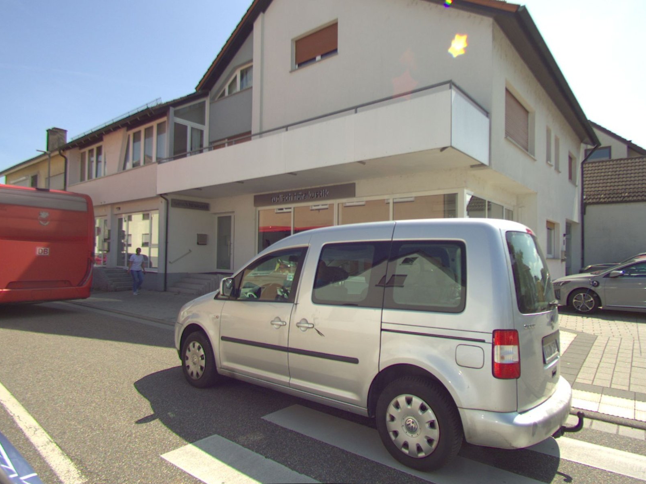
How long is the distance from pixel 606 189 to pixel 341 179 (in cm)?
1512

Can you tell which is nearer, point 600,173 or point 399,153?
point 399,153

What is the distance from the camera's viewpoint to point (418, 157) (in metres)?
8.77

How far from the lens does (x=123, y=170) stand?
1760 cm

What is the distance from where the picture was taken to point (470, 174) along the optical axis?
32.2 ft

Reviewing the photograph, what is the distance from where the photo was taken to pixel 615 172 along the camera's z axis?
66.1ft

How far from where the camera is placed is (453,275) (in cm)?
372

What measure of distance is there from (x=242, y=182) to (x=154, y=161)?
5.83 m

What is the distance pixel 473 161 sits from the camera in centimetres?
928

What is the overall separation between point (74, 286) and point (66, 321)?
1.09m

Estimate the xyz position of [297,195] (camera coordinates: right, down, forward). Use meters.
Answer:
(-0.83, -1.47, 13.08)

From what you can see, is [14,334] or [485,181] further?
[485,181]

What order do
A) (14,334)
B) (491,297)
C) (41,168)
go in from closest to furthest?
(491,297) → (14,334) → (41,168)

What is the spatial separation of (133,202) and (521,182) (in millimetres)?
13978

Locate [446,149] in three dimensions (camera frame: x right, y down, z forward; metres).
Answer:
(2.45, -1.79, 8.02)

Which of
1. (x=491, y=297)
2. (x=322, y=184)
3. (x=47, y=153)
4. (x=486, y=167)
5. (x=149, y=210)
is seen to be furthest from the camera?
(x=47, y=153)

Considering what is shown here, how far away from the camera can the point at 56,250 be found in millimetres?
9437

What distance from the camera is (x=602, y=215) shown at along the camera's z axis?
18.8 m

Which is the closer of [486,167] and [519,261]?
[519,261]

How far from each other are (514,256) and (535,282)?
20cm

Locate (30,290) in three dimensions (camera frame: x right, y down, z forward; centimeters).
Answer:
(-661, 107, 900)

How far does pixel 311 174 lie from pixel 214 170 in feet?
11.3

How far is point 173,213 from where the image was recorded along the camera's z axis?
1501 centimetres
